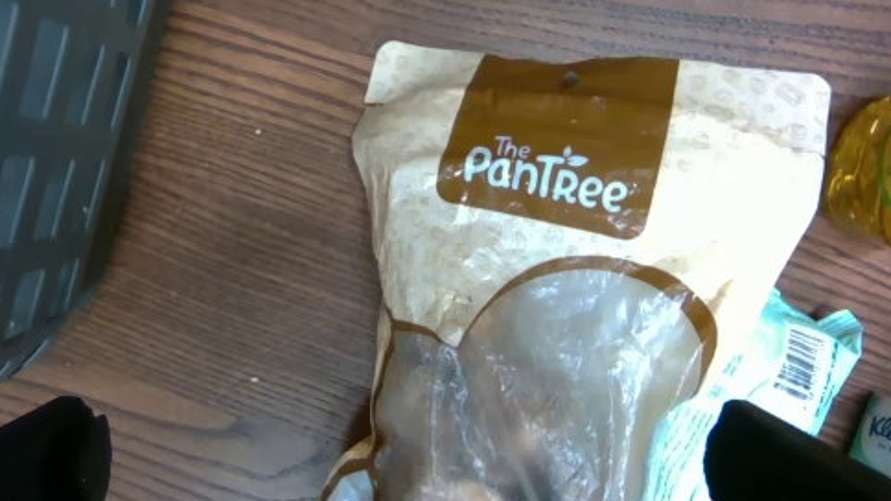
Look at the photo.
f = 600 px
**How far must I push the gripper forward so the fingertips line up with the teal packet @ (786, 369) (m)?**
0.100 m

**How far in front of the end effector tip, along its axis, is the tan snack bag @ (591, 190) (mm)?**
109 mm

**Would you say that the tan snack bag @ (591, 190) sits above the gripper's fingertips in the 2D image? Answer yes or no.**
Yes

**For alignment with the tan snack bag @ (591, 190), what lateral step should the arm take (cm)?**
Right: 6.7 cm

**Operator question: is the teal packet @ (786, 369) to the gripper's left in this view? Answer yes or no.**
No

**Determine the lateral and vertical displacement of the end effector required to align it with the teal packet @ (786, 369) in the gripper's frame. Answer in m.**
Right: 0.146 m / down: 0.071 m

